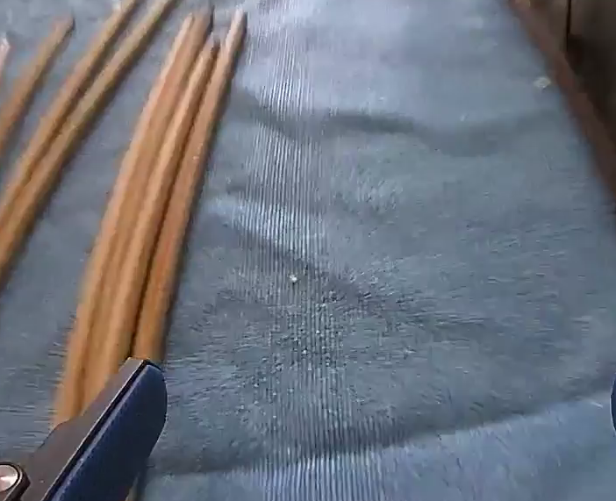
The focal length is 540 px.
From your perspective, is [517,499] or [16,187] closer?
[517,499]

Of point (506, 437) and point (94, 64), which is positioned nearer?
point (506, 437)

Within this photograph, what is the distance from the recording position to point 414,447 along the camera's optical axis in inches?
5.05

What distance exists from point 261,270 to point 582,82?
0.144 metres

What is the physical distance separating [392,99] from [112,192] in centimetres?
11.2

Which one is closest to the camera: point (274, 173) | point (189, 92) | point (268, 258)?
point (268, 258)

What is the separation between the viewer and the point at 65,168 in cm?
20.7

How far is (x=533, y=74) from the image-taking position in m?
0.203

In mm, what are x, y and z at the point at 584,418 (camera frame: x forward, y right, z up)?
(122, 70, -46)

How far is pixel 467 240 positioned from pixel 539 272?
0.080 feet

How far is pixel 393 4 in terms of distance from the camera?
0.244m

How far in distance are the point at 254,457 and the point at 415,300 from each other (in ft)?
0.208

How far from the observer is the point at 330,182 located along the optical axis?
7.19 inches

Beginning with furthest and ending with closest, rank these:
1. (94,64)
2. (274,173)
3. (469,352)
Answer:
(94,64) > (274,173) > (469,352)

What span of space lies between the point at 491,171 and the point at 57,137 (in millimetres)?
180

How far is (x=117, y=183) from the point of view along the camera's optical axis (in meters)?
0.190

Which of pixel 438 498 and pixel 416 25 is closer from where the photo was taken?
pixel 438 498

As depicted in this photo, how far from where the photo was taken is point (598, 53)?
0.194 metres

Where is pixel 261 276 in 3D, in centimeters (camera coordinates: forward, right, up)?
(16.5, -1.4, -0.8)

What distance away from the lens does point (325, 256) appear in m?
0.165

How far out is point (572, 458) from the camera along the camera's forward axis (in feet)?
0.384

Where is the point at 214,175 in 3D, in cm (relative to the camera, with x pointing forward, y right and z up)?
(19.1, -3.4, 2.6)

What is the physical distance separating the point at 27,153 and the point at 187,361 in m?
0.126
